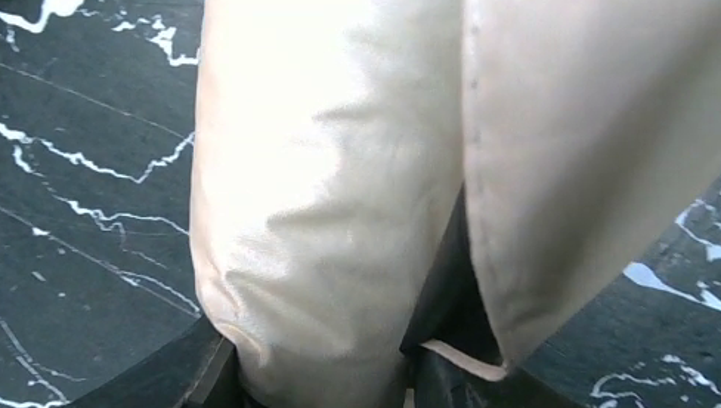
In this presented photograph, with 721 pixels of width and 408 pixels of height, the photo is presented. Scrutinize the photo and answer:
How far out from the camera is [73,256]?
0.566ft

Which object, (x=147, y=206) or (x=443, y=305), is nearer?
(x=443, y=305)

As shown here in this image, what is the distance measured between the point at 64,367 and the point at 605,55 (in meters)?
0.161

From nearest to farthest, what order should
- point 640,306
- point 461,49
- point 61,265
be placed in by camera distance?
point 461,49 < point 640,306 < point 61,265

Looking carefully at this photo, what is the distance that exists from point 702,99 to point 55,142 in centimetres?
15.2

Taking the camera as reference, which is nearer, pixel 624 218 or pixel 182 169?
pixel 624 218

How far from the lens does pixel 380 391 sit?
109 millimetres

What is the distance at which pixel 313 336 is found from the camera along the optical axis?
4.06 inches

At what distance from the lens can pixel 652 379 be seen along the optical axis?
0.152 m

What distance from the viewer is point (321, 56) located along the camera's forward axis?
0.096 meters

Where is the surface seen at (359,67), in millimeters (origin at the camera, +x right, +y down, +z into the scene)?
(0, -20, 95)

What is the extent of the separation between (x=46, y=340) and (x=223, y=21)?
0.402ft

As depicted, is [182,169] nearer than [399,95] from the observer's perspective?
No

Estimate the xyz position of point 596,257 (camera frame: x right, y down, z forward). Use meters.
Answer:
(0.039, 0.009, 0.106)

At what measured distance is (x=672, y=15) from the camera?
0.091 m

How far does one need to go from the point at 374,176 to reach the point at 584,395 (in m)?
0.093

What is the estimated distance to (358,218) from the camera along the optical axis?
0.326 ft

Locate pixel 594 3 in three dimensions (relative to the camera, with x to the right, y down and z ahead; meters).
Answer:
(0.032, -0.028, 0.089)

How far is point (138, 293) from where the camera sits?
0.171 metres

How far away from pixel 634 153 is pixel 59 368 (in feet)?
0.525

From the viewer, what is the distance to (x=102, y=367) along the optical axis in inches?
6.90

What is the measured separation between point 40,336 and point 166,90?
7.9 cm

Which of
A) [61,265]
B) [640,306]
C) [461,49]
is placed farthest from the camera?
[61,265]
